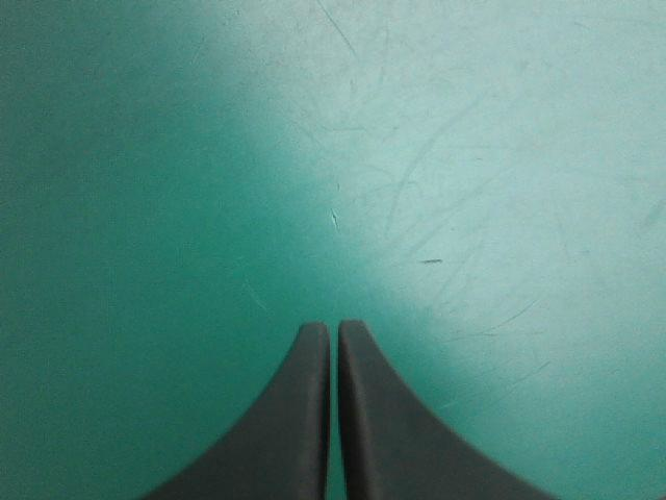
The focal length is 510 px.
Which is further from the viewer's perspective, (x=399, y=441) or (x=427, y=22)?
(x=427, y=22)

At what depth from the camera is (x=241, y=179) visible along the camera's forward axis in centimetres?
26.6

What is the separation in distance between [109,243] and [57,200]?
0.040 m

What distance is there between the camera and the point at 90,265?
27.0cm

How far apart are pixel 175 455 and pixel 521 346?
0.555 feet

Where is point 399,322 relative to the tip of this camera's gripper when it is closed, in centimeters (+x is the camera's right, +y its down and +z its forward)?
(3.1, 1.5, 12.2)

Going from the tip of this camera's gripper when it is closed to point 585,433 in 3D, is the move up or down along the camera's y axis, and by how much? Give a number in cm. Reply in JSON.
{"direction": "down", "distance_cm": 5.8}

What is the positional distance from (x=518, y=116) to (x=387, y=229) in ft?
0.274

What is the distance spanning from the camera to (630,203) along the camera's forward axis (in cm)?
23.5

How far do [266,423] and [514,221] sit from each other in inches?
7.63

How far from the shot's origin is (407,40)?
266 millimetres

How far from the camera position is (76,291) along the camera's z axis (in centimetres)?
26.9

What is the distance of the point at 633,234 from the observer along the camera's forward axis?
232 mm

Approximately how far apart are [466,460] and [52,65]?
313 millimetres

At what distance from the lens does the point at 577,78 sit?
0.815ft

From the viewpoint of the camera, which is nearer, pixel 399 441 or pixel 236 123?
pixel 399 441

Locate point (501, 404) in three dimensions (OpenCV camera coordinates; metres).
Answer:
(0.076, 0.080, 0.229)

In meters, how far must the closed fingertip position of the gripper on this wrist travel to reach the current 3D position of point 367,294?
0.127

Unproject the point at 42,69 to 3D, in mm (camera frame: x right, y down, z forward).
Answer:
(-163, -88, 296)

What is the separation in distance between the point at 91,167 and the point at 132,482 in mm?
161

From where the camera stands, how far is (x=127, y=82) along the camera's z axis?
0.940 ft

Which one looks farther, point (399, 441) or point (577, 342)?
point (577, 342)

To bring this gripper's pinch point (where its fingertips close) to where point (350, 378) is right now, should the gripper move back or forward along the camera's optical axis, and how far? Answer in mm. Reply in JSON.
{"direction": "back", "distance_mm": 30}

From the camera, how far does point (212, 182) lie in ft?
0.881

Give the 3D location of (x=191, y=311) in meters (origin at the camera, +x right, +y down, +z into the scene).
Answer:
(-0.068, 0.044, 0.258)
